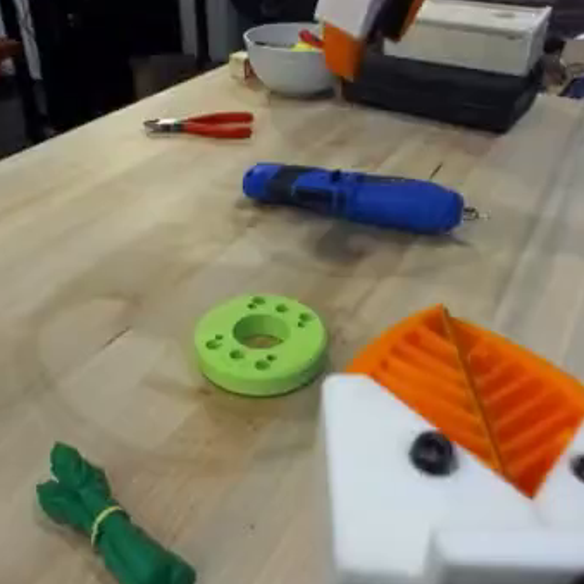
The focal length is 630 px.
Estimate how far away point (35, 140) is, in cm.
282.3
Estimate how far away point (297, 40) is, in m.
0.908
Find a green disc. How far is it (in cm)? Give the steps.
Pixel: (260, 336)
Edges: (195, 345), (326, 345)
Apparent size = 326 - 195 = 131 px
Real size ≈ 8.6 cm
Depth = focal length × real size / apparent size = 630 × 8.6 / 131 = 41.4 cm
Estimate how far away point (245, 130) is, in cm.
74.9
